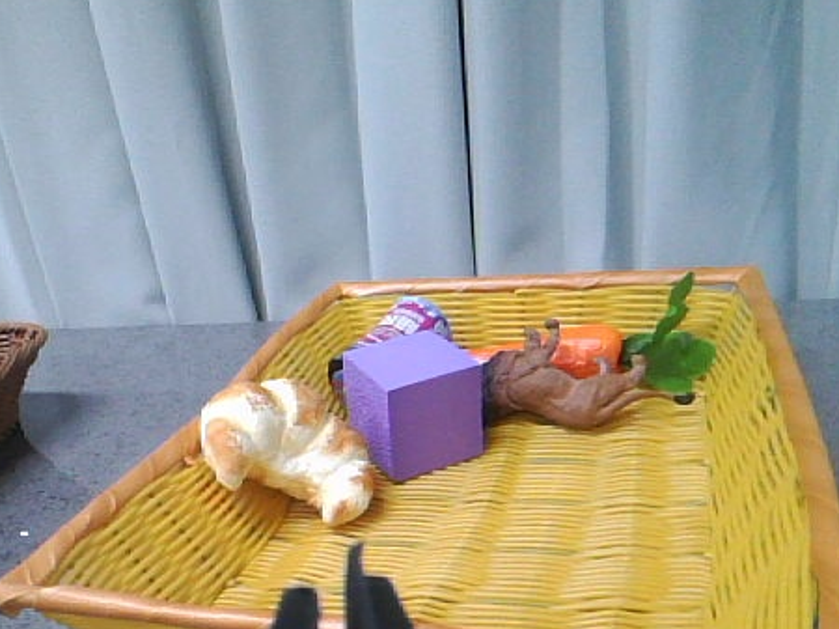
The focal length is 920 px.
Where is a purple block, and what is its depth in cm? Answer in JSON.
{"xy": [412, 387], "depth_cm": 48.8}
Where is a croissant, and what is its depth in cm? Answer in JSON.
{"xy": [273, 432], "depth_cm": 46.4}
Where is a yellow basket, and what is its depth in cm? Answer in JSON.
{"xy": [640, 573], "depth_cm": 40.5}
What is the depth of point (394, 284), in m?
0.641
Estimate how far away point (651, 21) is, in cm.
63.7
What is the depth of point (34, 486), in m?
0.583
